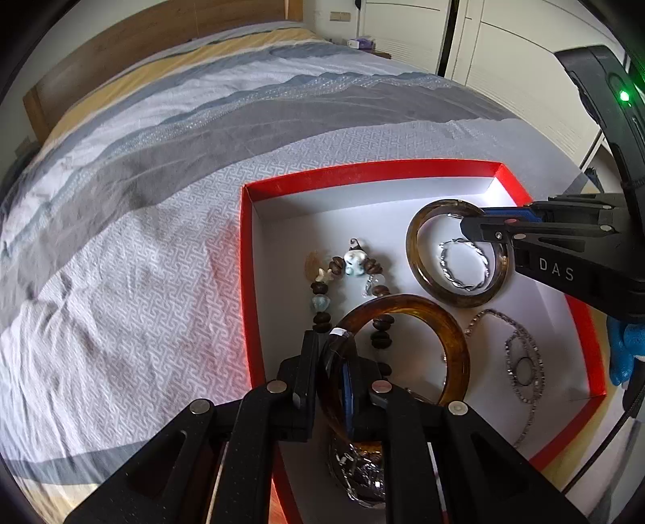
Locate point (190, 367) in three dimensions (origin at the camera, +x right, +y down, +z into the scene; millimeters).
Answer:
(-76, 51, 114)

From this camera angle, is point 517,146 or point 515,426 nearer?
point 515,426

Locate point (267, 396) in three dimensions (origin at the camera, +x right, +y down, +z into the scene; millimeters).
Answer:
(-19, 38, 70)

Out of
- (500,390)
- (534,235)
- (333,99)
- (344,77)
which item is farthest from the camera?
(344,77)

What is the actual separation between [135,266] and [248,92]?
13.79 inches

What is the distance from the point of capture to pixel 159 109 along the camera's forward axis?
32.7cm

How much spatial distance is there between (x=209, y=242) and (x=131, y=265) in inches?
2.70

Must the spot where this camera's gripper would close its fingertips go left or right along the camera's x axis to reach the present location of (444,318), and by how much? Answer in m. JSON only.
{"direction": "right", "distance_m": 0.055}

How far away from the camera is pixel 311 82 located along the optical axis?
338mm

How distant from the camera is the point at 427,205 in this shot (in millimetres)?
157

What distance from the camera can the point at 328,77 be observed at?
35.2 cm

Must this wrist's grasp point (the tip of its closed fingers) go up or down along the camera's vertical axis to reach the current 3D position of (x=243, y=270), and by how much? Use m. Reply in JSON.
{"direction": "up", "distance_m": 0.037}

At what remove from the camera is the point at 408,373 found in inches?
4.76

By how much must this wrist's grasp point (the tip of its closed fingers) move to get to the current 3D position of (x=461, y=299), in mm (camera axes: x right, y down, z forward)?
(82, -20, 6)

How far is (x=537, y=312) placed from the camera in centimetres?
13.7

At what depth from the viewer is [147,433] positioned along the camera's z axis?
0.089 metres

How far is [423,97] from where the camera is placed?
1.055 ft

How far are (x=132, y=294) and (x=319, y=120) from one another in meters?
0.251

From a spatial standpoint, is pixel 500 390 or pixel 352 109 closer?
pixel 500 390

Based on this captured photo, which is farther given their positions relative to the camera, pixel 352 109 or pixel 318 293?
pixel 352 109

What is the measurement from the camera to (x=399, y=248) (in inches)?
6.26

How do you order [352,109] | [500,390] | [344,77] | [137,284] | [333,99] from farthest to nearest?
[344,77]
[333,99]
[352,109]
[137,284]
[500,390]

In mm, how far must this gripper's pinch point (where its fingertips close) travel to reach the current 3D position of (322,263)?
46

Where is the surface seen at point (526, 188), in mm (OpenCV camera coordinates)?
(230, -100, 206)

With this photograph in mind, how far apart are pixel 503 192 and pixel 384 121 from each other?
15.9cm

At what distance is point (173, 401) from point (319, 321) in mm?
95

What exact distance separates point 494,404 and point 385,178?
6.41 inches
